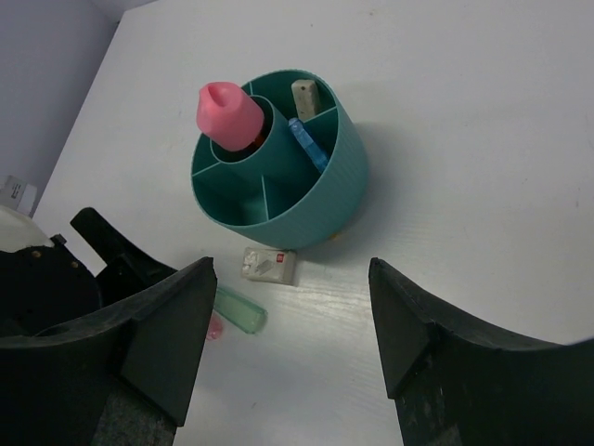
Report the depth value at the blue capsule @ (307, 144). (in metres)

Looks like 0.279 m.

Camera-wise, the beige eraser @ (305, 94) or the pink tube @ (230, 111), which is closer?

the pink tube

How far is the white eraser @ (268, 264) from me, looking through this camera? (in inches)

Somewhere near 14.0 in.

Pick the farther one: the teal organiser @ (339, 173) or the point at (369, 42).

The point at (369, 42).

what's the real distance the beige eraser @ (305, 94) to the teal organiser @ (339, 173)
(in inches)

Somewhere around 3.2 in.

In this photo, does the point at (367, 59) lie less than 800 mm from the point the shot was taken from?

Yep.

